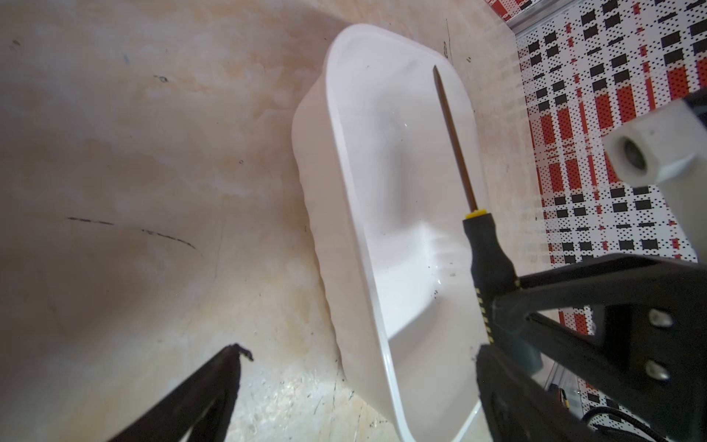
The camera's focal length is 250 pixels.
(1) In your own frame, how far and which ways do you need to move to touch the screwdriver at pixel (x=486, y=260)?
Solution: 7.9 cm to the right; 0.0 cm up; 5.9 cm forward
